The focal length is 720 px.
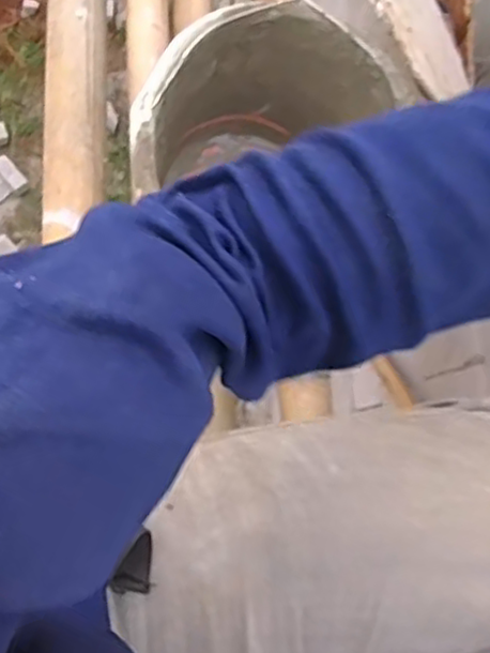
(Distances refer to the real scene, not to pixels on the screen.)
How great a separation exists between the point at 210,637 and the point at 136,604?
0.176ft

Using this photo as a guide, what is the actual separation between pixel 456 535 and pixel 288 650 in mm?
119

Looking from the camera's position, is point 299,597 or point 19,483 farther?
point 299,597

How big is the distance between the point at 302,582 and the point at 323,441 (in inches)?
3.58

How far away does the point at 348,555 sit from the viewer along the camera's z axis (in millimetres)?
451

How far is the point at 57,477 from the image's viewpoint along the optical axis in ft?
0.583

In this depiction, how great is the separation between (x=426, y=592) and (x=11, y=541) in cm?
33.6

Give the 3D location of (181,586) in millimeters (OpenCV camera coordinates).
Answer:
(-44, 163, 467)

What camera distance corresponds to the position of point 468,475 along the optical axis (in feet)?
1.518

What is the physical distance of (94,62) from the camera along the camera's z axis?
821 millimetres

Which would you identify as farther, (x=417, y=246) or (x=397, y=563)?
(x=397, y=563)

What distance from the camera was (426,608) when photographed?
44.5 cm

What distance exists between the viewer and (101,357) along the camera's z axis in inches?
7.87

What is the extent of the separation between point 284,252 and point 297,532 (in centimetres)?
25.6

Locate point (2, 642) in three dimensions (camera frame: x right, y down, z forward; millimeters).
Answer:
(-62, 80, 181)

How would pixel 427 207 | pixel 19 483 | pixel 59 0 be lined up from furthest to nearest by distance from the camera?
pixel 59 0, pixel 427 207, pixel 19 483

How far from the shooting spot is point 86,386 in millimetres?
194

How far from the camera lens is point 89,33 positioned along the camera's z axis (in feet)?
2.717

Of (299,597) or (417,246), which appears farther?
(299,597)

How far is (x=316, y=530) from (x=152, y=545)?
4.18 inches

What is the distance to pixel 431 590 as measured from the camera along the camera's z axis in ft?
1.459

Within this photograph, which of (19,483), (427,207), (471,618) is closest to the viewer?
(19,483)

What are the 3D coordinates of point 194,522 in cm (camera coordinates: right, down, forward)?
(-3.6, 12.6, 47.5)
